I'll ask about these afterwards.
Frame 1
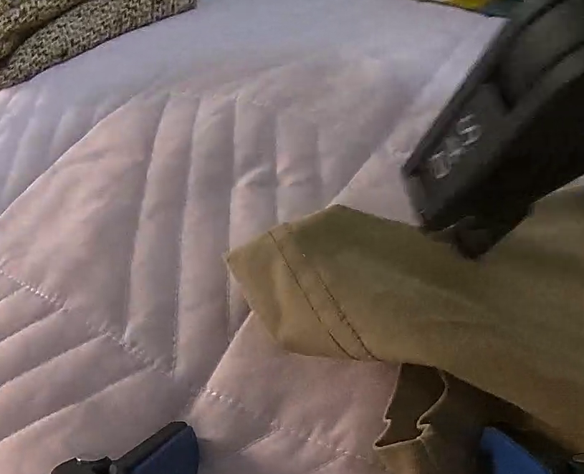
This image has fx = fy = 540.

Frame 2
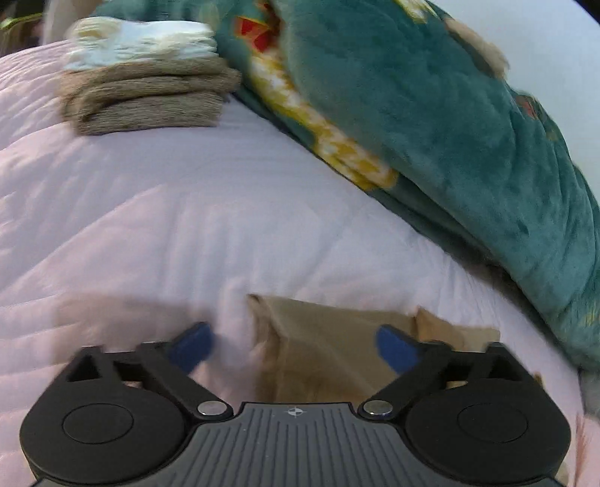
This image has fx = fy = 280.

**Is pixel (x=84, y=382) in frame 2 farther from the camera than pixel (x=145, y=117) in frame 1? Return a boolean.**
false

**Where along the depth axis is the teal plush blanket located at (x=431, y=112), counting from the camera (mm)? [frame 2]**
221

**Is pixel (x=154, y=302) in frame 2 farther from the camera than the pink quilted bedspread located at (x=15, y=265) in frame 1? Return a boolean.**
false

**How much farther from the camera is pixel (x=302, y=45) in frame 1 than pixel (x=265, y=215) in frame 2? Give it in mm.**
55

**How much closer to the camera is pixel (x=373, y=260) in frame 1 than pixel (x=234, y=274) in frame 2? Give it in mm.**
26

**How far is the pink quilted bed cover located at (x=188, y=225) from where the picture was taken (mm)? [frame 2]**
188

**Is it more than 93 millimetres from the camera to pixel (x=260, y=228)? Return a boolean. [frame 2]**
true

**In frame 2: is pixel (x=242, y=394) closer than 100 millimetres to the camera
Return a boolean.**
false

